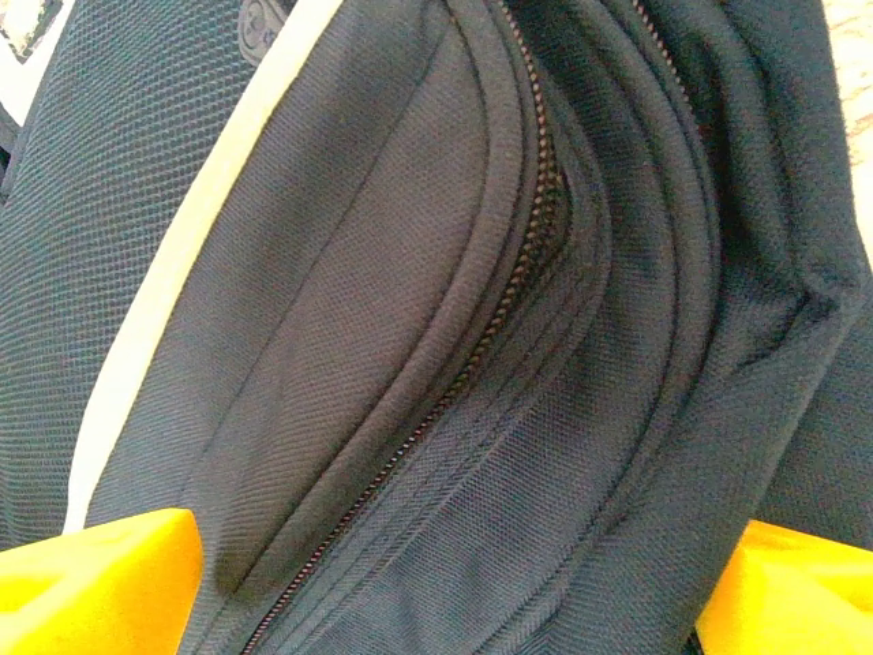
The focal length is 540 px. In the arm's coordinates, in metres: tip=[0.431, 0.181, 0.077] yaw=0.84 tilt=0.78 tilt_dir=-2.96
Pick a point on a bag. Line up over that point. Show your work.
Bag: at (589, 300)
Where the gripper would land: (478, 517)
Gap right in the image ≈ 0.020 m
Gap up in the image ≈ 0.041 m
Image right, in the arm's axes = (cos(yaw), sin(yaw)) = (cos(0.84), sin(0.84)) = (0.667, 0.745)
Image up, in the arm's axes = (-sin(yaw), cos(yaw)) = (-0.745, 0.667)
Move = gap right * image right + gap up * image up = 0.020 * (0.667, 0.745) + 0.041 * (-0.745, 0.667) = (-0.017, 0.042) m
Target = tip + move = (0.431, 0.181) + (-0.017, 0.042) = (0.414, 0.223) m
Distance to move = sqrt((-0.017)^2 + 0.042^2) = 0.045 m
Lined up already (within 0.02 m)? 0.045 >= 0.02, so no
